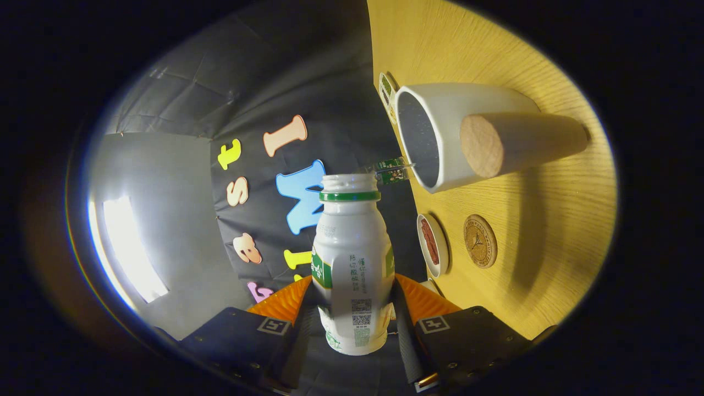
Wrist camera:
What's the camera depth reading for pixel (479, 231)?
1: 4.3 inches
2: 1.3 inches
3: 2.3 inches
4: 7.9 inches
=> 4
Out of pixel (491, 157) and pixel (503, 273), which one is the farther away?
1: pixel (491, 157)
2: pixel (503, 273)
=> 2
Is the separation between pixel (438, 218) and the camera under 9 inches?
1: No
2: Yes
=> 1
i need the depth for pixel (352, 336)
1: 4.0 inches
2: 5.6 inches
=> 1
